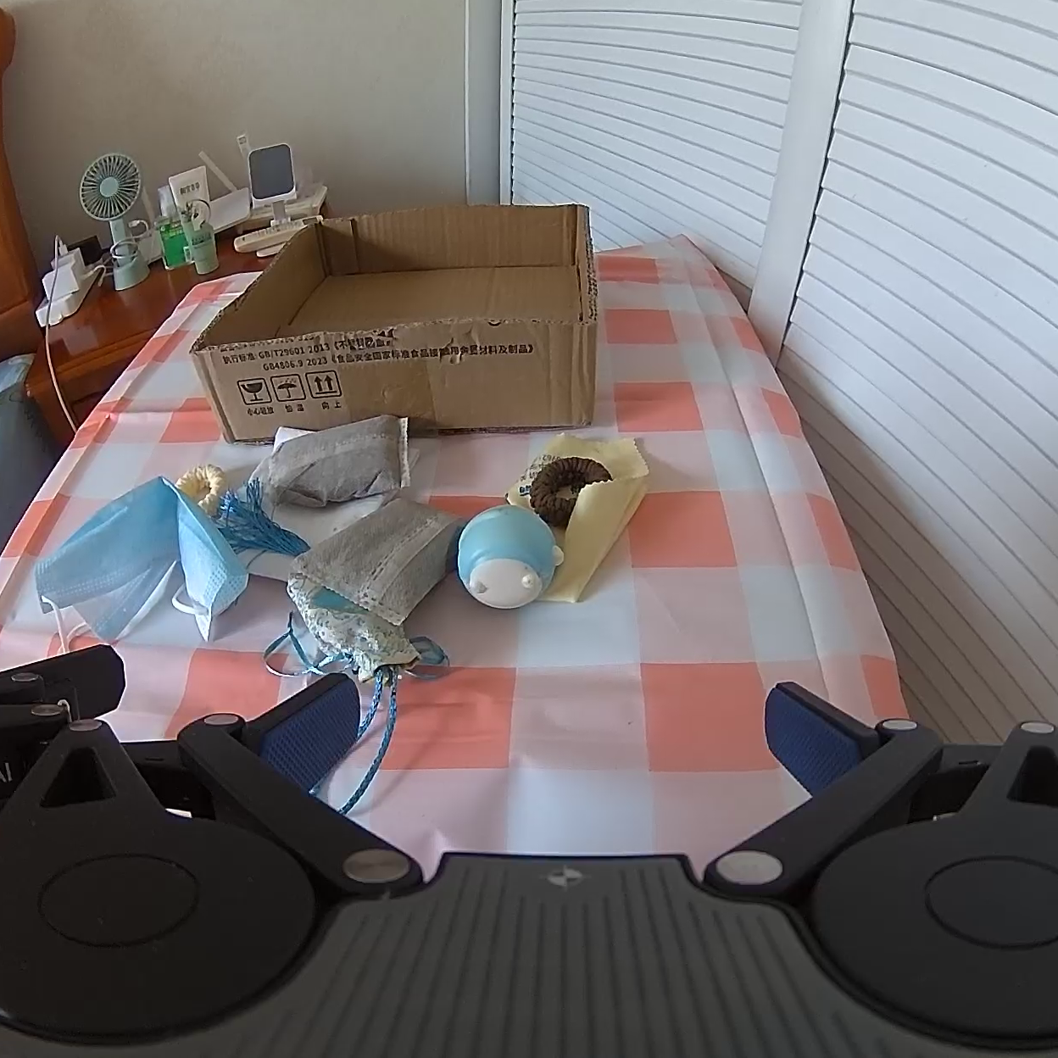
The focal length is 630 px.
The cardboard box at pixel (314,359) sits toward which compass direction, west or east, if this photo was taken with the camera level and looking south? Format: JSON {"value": "east"}
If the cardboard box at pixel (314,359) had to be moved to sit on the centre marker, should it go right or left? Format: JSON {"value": "right"}
